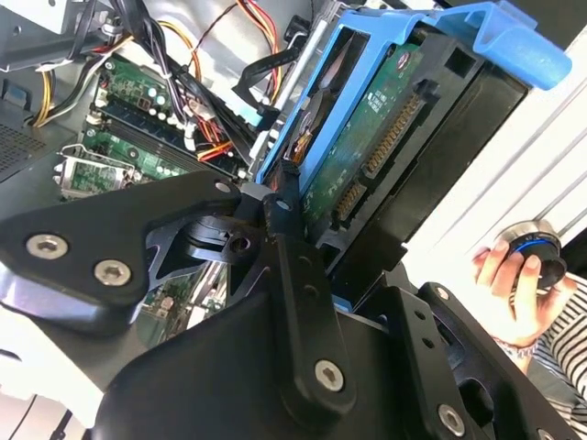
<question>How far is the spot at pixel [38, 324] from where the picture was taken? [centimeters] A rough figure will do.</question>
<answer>6 cm.</answer>
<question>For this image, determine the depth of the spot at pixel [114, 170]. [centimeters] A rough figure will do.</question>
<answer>About 38 cm from the camera.</answer>
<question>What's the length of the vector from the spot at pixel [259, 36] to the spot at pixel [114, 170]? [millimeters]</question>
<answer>The distance is about 199 mm.</answer>
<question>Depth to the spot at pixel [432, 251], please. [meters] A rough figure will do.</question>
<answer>The depth is 0.45 m.</answer>
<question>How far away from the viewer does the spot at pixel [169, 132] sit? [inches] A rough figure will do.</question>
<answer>The depth is 13 in.</answer>
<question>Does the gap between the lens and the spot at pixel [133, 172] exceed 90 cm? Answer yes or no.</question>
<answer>No</answer>
